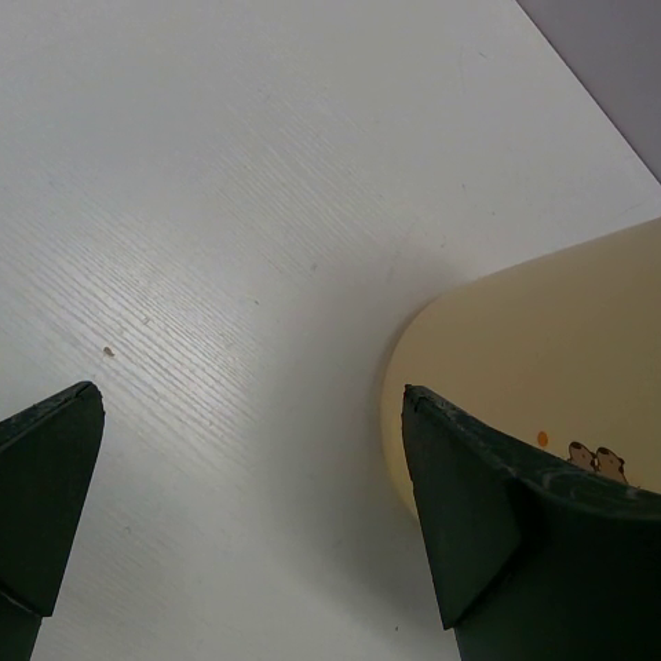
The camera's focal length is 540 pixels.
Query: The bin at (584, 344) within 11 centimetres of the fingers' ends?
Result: Nope
